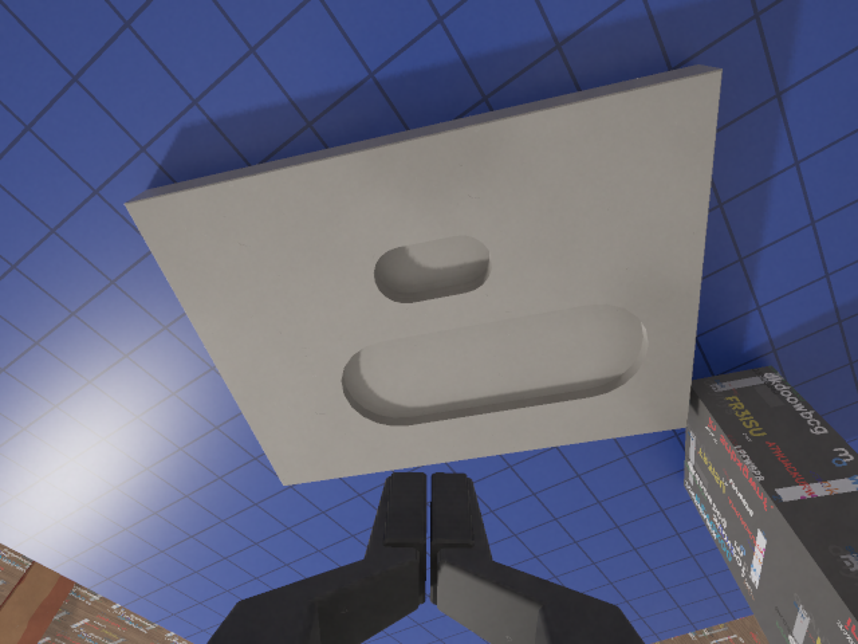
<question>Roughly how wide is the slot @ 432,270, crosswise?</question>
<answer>roughly 1.0in</answer>
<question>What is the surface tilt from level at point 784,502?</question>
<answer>roughly 90 degrees</answer>
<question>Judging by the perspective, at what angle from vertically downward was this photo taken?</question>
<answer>roughly 32 degrees</answer>
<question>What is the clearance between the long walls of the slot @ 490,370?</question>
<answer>roughly 2.1in</answer>
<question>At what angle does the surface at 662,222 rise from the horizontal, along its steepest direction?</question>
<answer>roughly 0 degrees</answer>
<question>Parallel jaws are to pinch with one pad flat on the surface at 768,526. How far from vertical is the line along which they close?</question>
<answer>roughly 90 degrees</answer>
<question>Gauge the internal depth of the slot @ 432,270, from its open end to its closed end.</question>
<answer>roughly 0.3in</answer>
